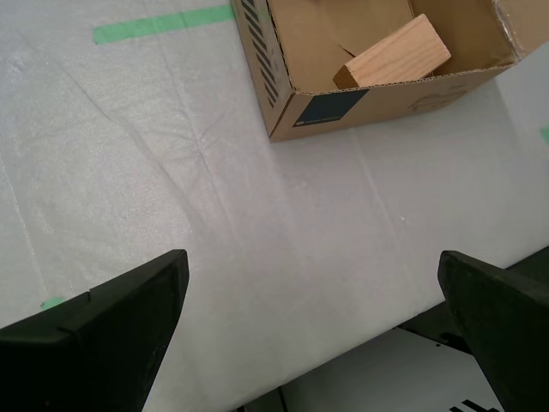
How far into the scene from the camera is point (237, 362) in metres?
0.323

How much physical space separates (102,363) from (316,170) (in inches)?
12.78

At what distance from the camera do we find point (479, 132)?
43.3cm

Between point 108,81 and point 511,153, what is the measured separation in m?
0.491

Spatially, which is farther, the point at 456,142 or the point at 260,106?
the point at 456,142

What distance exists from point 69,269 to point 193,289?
4.38 inches

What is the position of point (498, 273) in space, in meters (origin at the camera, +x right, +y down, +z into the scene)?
(0.055, 0.016, 0.085)

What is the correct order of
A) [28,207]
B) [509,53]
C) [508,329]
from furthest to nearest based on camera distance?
[509,53], [28,207], [508,329]

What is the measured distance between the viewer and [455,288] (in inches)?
3.80

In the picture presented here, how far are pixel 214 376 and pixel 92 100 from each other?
0.954 ft

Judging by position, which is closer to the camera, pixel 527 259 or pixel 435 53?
pixel 435 53

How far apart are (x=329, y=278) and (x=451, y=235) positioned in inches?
6.44

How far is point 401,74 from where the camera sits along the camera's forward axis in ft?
1.203

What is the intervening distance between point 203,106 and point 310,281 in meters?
0.214

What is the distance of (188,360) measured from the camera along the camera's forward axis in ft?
1.026

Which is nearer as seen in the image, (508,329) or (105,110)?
(508,329)

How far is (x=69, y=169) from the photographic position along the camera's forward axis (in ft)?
1.029

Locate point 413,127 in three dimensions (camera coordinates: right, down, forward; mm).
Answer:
(162, -100, 411)

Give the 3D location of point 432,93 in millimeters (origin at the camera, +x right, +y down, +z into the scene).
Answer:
(153, -118, 340)

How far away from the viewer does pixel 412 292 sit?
37.8 centimetres

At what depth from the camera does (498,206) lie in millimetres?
424

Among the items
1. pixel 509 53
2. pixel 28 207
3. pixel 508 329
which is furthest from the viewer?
pixel 509 53

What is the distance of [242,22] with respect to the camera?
349mm
